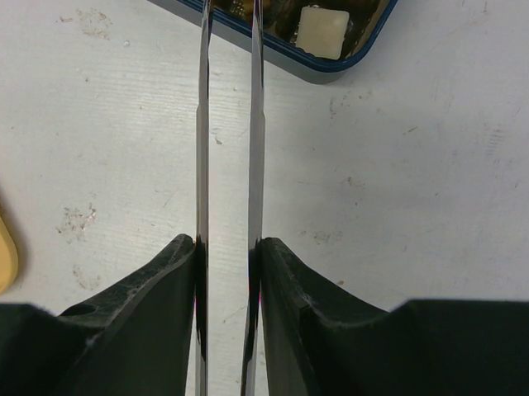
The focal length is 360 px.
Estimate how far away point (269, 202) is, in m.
0.253
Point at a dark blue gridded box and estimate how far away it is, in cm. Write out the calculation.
Pixel: (282, 49)
Opposite edges: (264, 41), (374, 41)
Span in the image = 374 - 264 = 110 px
True span: about 5.3 cm
Distance from the camera = focal length * true span / span in the image = 360 * 5.3 / 110 = 17.3 cm
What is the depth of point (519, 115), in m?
0.221
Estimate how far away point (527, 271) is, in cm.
23.8
